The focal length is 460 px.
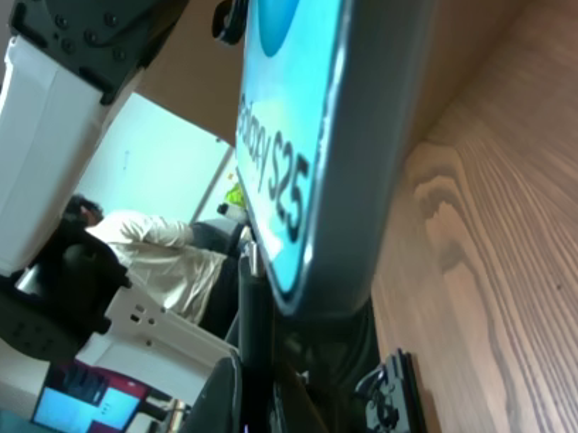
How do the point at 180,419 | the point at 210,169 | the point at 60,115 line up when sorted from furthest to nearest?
the point at 210,169
the point at 180,419
the point at 60,115

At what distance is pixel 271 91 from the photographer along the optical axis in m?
0.063

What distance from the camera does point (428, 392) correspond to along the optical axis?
0.527m

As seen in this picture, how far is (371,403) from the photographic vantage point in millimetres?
561

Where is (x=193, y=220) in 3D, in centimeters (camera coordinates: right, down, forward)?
(-62.6, 2.2, 296.0)

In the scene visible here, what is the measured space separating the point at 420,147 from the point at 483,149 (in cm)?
19.7

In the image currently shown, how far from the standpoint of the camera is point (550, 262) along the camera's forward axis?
453mm

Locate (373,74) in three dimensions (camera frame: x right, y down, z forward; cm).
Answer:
(0.7, -1.2, 3.9)

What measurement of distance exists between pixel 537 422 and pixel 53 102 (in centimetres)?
42.9

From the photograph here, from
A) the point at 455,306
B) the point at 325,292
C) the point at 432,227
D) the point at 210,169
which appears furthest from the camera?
the point at 210,169

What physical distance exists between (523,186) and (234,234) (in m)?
1.877

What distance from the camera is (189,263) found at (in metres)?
1.946

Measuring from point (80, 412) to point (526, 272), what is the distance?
1.669m

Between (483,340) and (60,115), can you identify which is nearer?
(60,115)

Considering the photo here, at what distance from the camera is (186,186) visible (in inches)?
113.53

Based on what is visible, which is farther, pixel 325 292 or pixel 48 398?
pixel 48 398

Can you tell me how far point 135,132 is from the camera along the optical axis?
2.728 meters

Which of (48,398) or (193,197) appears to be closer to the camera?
(48,398)

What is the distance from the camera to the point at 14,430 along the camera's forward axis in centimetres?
338.3

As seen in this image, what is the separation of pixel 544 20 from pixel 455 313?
16.82 inches

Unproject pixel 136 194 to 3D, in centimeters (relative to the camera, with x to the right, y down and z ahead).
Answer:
(-98.5, -14.3, 290.4)

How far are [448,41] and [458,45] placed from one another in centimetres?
1.8

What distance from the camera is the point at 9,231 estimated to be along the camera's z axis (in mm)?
283
